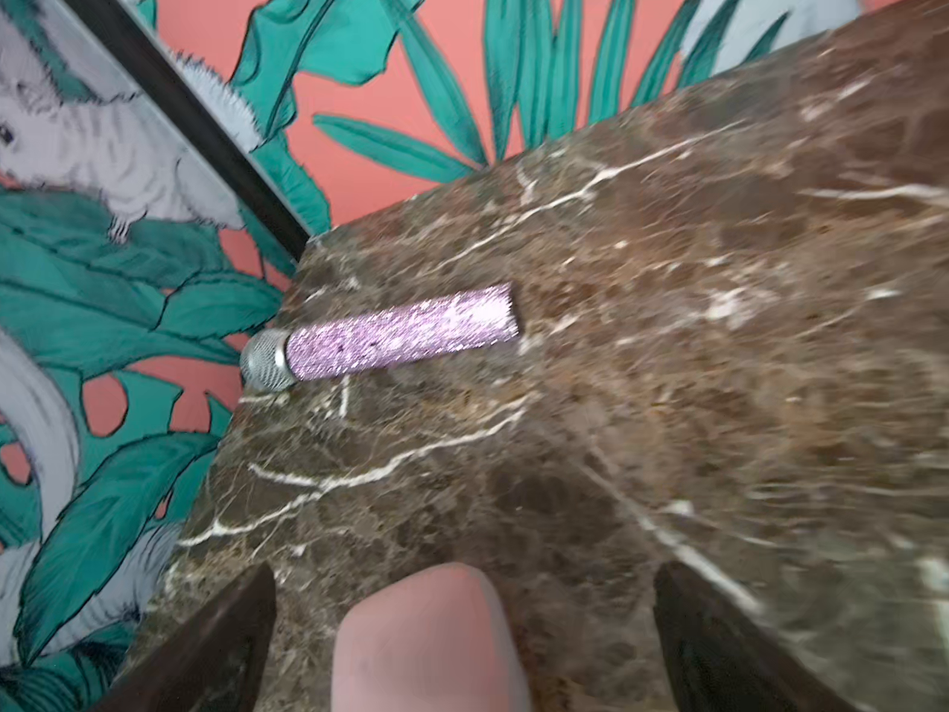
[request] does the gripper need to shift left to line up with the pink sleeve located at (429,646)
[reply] Yes
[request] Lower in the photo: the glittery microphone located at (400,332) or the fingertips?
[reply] The fingertips
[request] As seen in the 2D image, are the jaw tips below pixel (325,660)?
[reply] No
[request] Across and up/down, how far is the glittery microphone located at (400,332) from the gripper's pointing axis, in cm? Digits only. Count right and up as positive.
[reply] -4.1, -3.0
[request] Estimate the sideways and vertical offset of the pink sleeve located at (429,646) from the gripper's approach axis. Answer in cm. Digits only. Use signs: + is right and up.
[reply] -1.1, -7.6
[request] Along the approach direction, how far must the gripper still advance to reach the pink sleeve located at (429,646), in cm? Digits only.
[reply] 2.8
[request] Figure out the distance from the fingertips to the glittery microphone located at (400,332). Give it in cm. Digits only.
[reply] 20.5
